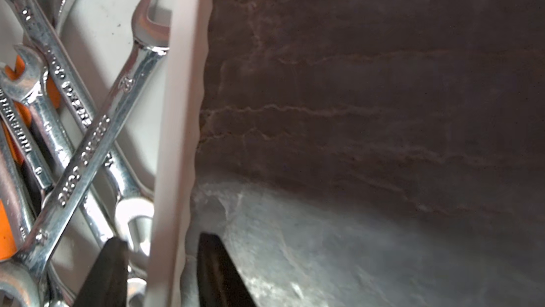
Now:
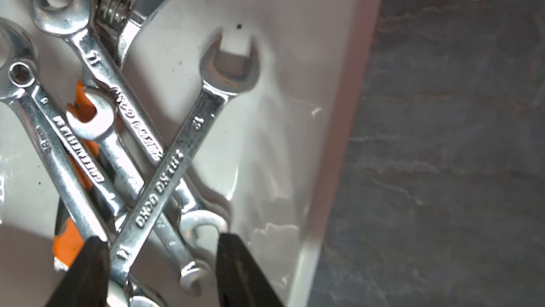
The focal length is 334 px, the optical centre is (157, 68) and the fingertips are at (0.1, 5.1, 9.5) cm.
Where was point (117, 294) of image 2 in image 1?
[29, 291]
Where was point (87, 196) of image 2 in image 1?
[17, 171]
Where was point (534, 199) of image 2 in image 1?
out of view
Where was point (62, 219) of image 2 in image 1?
out of view
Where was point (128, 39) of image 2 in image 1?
[68, 0]
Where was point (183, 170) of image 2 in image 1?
[111, 139]
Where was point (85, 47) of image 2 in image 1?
[21, 4]
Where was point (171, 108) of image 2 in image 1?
[111, 75]
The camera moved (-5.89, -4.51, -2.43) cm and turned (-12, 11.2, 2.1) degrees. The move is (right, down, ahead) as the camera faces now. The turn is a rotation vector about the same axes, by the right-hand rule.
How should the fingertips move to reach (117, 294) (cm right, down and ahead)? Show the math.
Match in image 1: (29, 291)
Lens distortion: small
Corrected for the turn = (29, 291) rotated by (12, -11.2, -2.1) degrees = (-26, 221)
Shift in x = -26 - 117 = -143 px
Pixels from centre = -26 - 157 = -183 px
Depth = (focal length * move right - pixels from centre * move ahead) / shift = (334 * (-5.89) - (-183) * (-2.43)) / (-143) = (-1967.26 - 444.69) / (-143) = -2411.95 / (-143) = 16.9 cm
Right of the camera: about -2.1 cm
Down from the camera: about 10.7 cm
From the fingertips = (right, down, depth) - fingertips = (-2.1, 10.7, 16.9) - (0.1, 5.1, 9.5) = (-2.2, 5.6, 7.4) cm
Is that point where the fingertips would close? no
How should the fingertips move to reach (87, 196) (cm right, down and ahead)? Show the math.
Match in image 1: (17, 171)
Lens distortion: small
Corrected for the turn = (17, 171) rotated by (12, -11.2, -2.1) degrees = (-56, 111)
Shift in x = -56 - 87 = -143 px
Pixels from centre = -56 - 157 = -213 px
Depth = (focal length * move right - pixels from centre * move ahead) / shift = (334 * (-5.89) - (-213) * (-2.43)) / (-143) = (-1967.26 - 517.59) / (-143) = -2484.85 / (-143) = 17.4 cm
Right of the camera: about -3.7 cm
Down from the camera: about 6.2 cm
From the fingertips = (right, down, depth) - fingertips = (-3.7, 6.2, 17.4) - (0.1, 5.1, 9.5) = (-3.8, 1.1, 7.9) cm
Is that point where the fingertips would close? no
